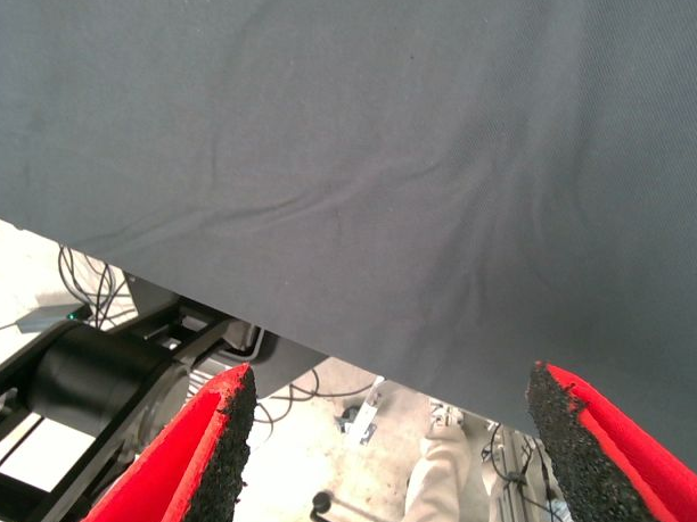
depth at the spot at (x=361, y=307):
0.26m
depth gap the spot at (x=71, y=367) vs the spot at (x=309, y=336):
0.26m
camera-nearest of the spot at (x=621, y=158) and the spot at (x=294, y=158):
the spot at (x=621, y=158)
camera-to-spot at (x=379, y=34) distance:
0.21m
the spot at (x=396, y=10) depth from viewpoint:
0.20m
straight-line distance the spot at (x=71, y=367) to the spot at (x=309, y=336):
0.41m
